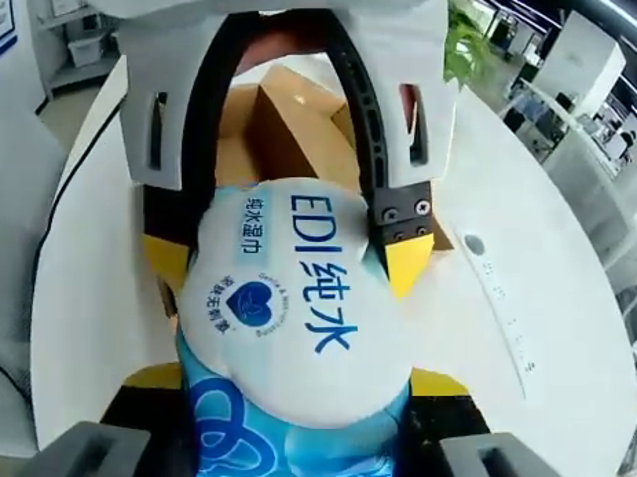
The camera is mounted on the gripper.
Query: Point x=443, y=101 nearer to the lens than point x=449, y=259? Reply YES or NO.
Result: YES
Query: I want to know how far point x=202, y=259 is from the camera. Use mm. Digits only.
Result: 93
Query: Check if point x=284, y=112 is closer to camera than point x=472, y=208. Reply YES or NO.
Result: YES
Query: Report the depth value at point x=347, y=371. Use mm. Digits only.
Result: 75
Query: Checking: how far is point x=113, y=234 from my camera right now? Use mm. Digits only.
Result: 270
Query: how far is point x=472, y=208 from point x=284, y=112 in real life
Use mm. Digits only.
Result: 356
